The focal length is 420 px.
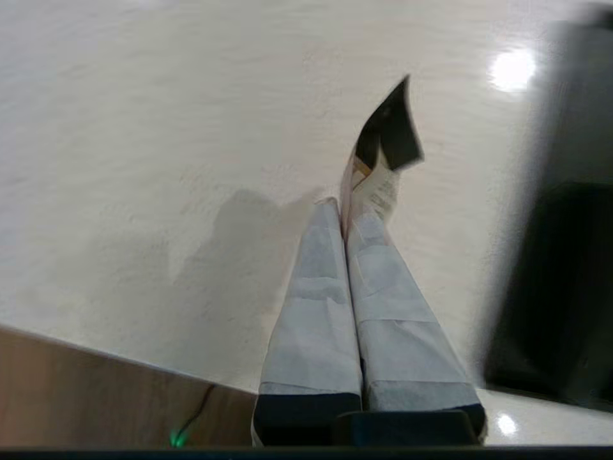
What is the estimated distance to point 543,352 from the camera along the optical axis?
271 millimetres

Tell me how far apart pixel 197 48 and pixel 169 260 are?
14.5 cm

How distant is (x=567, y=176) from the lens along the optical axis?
26.8 cm

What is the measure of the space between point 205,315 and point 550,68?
283 mm

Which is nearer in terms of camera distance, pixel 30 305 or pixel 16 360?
pixel 30 305

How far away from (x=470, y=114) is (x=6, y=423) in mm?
1776

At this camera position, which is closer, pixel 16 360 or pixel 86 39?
pixel 86 39

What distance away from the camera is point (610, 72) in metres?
0.255

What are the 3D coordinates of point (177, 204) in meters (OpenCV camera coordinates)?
(-0.091, -0.018, 0.291)

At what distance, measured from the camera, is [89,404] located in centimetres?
132.1

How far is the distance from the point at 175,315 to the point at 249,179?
0.115 metres

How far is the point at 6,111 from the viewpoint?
11.23 inches

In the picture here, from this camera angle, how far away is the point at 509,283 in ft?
0.936

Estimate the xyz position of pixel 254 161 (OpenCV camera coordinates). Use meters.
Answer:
(-0.036, -0.046, 0.282)

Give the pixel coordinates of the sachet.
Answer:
[382, 163]

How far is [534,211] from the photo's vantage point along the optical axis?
0.902 ft

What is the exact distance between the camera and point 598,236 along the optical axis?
0.240m

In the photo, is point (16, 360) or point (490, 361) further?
point (16, 360)
